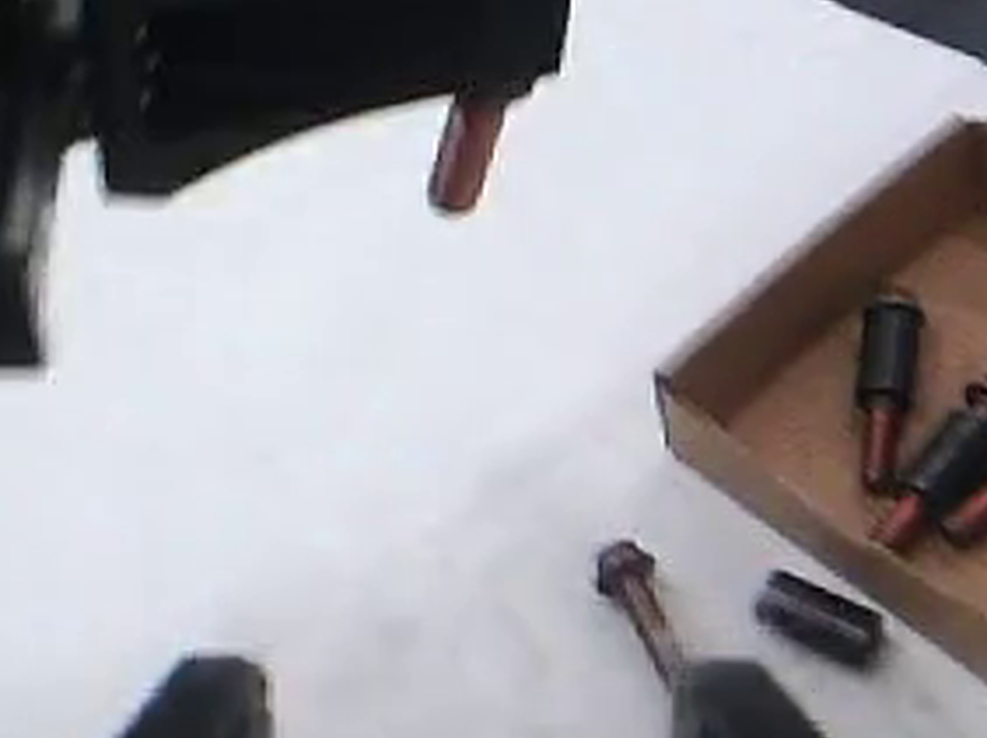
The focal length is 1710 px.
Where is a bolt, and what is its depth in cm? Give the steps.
Location: (628, 568)
Edges: (615, 543), (661, 679)
Size in the image = sqrt((661 - 615)^2 + (679 - 543)^2) = 144 px
Actual size: about 4.2 cm
Distance from the camera = focal length * actual size / size in the image = 1710 * 4.2 / 144 = 49.9 cm
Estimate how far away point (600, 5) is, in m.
0.71
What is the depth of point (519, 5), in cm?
25.2
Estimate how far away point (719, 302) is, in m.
0.59
